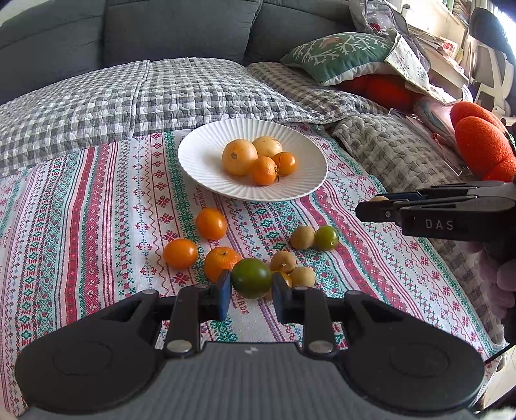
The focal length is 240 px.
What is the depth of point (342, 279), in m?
0.25
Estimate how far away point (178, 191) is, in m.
0.31
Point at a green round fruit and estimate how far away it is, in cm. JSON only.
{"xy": [252, 283], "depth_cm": 14.0}
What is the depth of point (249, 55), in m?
0.78
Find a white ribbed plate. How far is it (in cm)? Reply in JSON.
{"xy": [200, 161], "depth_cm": 32.3}
